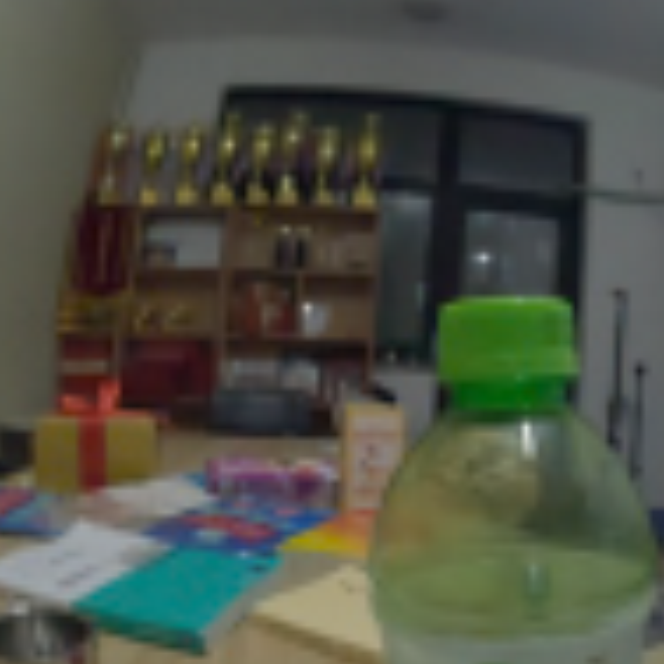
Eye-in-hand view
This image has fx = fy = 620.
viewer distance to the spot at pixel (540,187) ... 3.47 m
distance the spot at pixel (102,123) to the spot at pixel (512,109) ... 2.44 m
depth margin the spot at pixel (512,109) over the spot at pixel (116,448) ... 2.65 m
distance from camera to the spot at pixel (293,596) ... 0.47 m
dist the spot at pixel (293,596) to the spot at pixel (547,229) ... 3.35 m
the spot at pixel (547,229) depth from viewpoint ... 3.46 m
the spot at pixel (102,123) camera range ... 3.29 m
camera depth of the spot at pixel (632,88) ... 3.54 m
